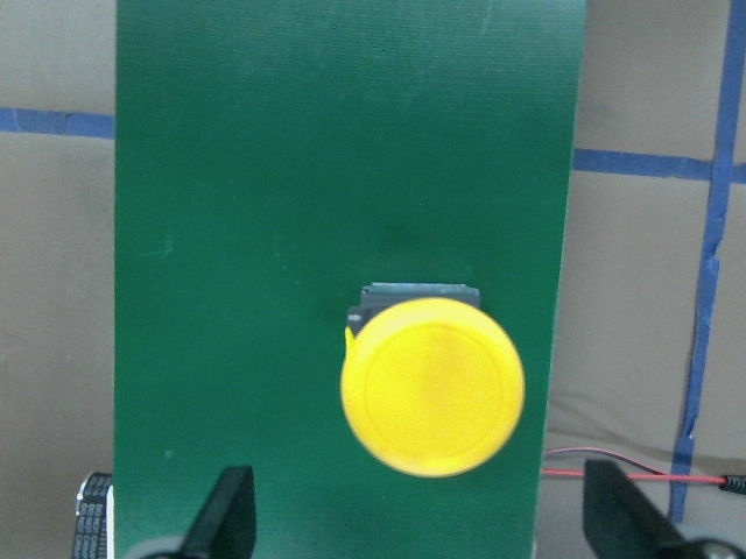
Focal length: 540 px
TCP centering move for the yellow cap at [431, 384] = 3 mm to the right, 33 mm up
